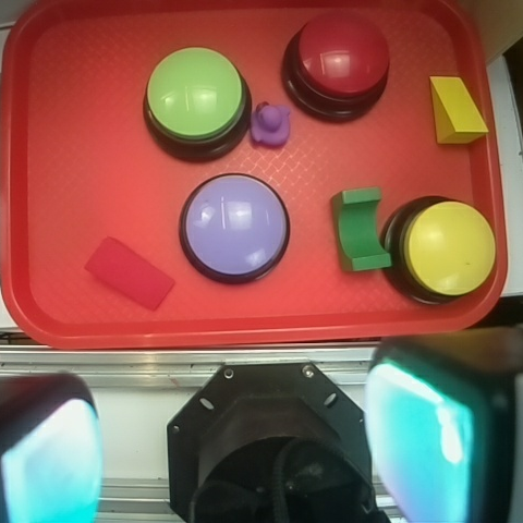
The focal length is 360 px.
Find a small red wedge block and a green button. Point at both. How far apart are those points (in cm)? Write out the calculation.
Small red wedge block: at (130, 274), depth ≈ 27.4 cm
Green button: at (195, 98), depth ≈ 25.3 cm
Difference in the image plane ≈ 13.6 cm
Depth difference = 27.4 − 25.3 = 2.1 cm
Distance = √(difference in the image plane² + depth difference²) = √(13.6² + 2.1²) = 13.8 cm
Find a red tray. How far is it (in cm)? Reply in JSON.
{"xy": [49, 131], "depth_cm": 28.8}
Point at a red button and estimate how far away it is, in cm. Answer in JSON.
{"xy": [339, 57], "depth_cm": 25.8}
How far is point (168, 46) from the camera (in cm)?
29.1
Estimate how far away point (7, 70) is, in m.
0.278
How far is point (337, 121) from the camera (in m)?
0.288
